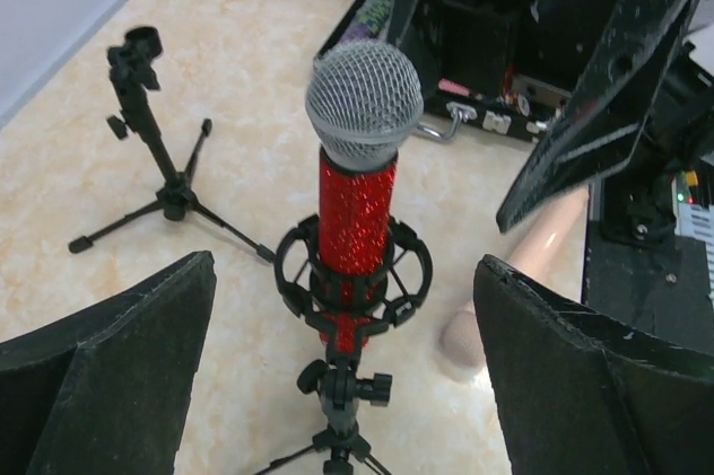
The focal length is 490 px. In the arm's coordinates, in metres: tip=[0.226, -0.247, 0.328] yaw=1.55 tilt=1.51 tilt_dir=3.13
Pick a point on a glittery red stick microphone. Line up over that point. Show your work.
Glittery red stick microphone: at (365, 103)
Where the gripper would land: (353, 383)
Gap right in the picture ≈ 0.010 m
Gap up in the picture ≈ 0.083 m
Picture right, in the arm's axes = (cos(yaw), sin(yaw)) = (cos(1.55), sin(1.55)) = (0.021, 1.000)
Picture up, in the arm's axes = (-sin(yaw), cos(yaw)) = (-1.000, 0.021)
Move = gap right × picture right + gap up × picture up = 0.010 × (0.021, 1.000) + 0.083 × (-1.000, 0.021) = (-0.083, 0.012) m
Target = tip + move = (0.226, -0.247) + (-0.083, 0.012) = (0.143, -0.235) m
Length of the move = √((-0.083)² + 0.012²) = 0.084 m
Already lined up (within 0.02 m)? 0.084 ≥ 0.02, so no
